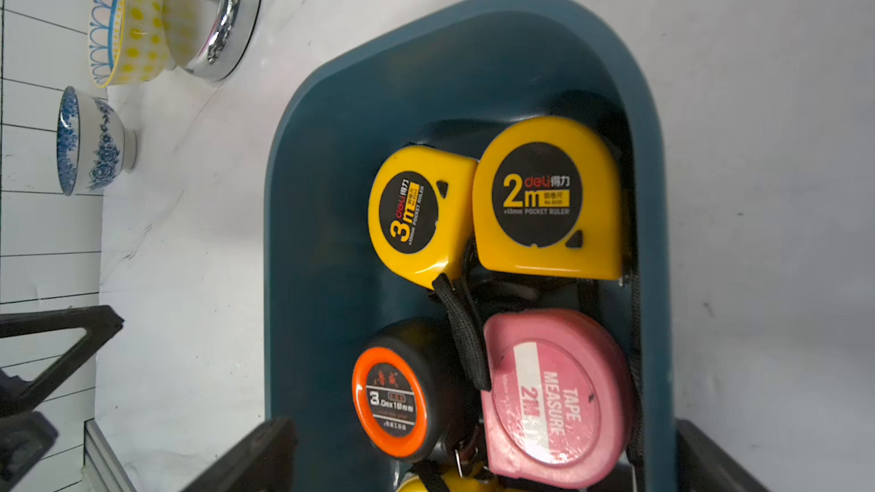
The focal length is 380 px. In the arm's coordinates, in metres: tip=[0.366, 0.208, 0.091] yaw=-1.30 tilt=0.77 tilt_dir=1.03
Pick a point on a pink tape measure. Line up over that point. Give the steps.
Pink tape measure: pixel (559, 400)
Spot straight below the gripper: (547, 389)
Gap right in the picture ≈ 0.005 m
Gap up in the picture ≈ -0.002 m
Picture right, in the arm's axes = (cos(yaw), sin(yaw)) = (cos(-1.30), sin(-1.30)) = (0.267, -0.964)
Picture up, in the arm's axes = (-sin(yaw), cos(yaw)) = (0.964, 0.267)
Move = gap right × picture right + gap up × picture up = 0.005 × (0.267, -0.964) + (-0.002) × (0.964, 0.267) = (-0.001, -0.005) m
New position = tip + move = (0.366, 0.208) + (-0.001, -0.005) = (0.365, 0.203) m
Distance to move = √((-0.001)² + (-0.005)²) = 0.005 m
Lined up before the move (within 0.02 m)? 0.005 < 0.02, so yes
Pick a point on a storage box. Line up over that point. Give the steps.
Storage box: pixel (312, 236)
Spot straight below the gripper: (547, 389)
Gap right in the picture ≈ -0.112 m
Gap up in the picture ≈ 0.050 m
Picture right, in the arm's axes = (cos(yaw), sin(yaw)) = (cos(-1.30), sin(-1.30)) = (0.267, -0.964)
Picture up, in the arm's axes = (-sin(yaw), cos(yaw)) = (0.964, 0.267)
Move = gap right × picture right + gap up × picture up = -0.112 × (0.267, -0.964) + 0.050 × (0.964, 0.267) = (0.018, 0.121) m
New position = tip + move = (0.366, 0.208) + (0.018, 0.121) = (0.384, 0.329) m
Distance to move = √(0.018² + 0.121²) = 0.122 m
Lined up before the move (within 0.02 m)? 0.122 ≥ 0.02, so no
